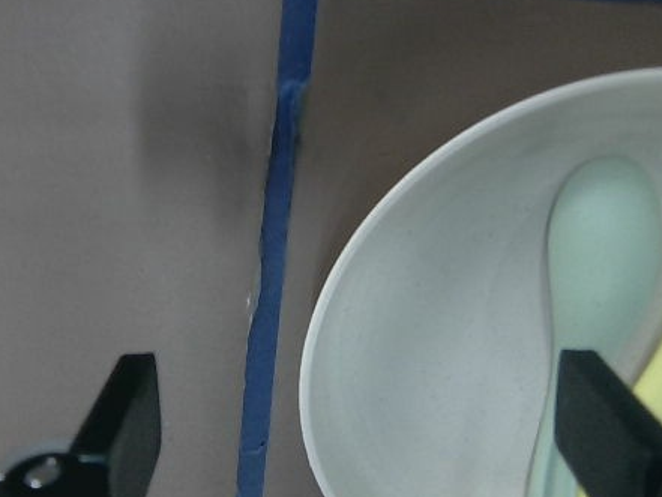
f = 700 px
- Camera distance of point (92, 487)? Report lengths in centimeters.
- Depth: 10.2cm.
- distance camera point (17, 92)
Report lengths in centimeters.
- Approximately 19.8cm.
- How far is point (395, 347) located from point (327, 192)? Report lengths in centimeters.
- Somewhere around 5.9cm.
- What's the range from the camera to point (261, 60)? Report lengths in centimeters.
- It's about 20.1cm away.
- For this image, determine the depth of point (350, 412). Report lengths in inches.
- About 9.4in from the camera.
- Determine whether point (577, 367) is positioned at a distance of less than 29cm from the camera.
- yes
